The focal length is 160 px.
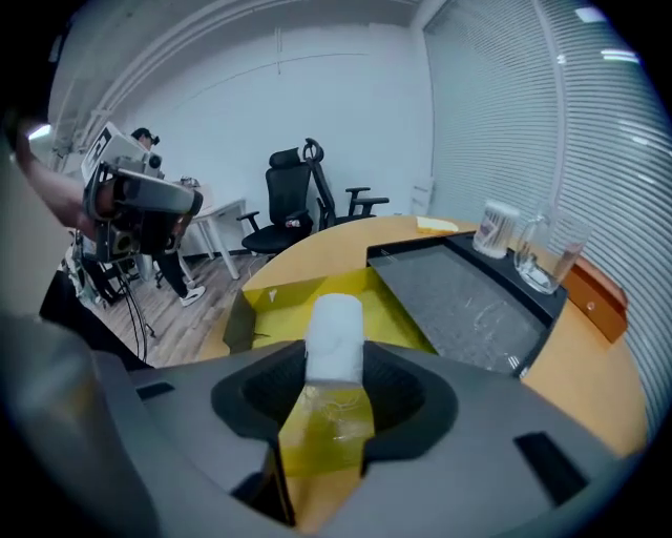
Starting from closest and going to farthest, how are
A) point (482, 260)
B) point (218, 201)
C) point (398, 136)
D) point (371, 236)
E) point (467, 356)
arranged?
point (467, 356), point (482, 260), point (371, 236), point (398, 136), point (218, 201)

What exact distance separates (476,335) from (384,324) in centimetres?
10.7

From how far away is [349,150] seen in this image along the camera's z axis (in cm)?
134.1

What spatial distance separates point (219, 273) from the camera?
163.6cm

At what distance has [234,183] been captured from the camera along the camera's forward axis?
1482 millimetres

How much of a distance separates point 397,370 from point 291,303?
190 millimetres

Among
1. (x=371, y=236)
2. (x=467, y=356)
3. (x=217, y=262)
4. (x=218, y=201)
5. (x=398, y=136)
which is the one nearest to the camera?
(x=467, y=356)

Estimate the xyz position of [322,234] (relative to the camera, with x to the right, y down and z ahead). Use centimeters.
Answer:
(-4.4, -9.3, 46.3)

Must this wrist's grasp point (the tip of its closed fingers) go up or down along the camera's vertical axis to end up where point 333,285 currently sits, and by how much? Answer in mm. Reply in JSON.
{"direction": "up", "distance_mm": 25}

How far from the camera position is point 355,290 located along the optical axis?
0.785 ft

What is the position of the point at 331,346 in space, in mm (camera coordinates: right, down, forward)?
(-4, 51, 94)

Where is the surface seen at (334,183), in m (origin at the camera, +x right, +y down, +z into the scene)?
(-0.033, -0.852, 1.521)

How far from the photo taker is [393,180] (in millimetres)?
1473

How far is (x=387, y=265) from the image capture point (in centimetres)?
20.6

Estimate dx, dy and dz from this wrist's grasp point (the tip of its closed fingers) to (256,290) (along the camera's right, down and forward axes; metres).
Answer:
(-0.103, -0.020, 0.094)

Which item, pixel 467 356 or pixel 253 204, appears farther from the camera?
pixel 253 204

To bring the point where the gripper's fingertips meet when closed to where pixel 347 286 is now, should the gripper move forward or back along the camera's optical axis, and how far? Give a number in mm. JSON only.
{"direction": "forward", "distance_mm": 126}

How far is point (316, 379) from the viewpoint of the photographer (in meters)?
0.082

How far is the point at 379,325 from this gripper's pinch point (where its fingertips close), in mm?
109

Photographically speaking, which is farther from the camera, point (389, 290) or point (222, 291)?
point (222, 291)

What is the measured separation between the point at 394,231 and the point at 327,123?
4.854ft

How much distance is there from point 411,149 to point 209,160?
219.1 centimetres

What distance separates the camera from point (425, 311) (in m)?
0.138

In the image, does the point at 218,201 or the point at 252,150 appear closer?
the point at 252,150

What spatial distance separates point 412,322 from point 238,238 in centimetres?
217.0

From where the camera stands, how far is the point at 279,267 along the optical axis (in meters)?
0.329

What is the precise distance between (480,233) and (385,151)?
1.582 m
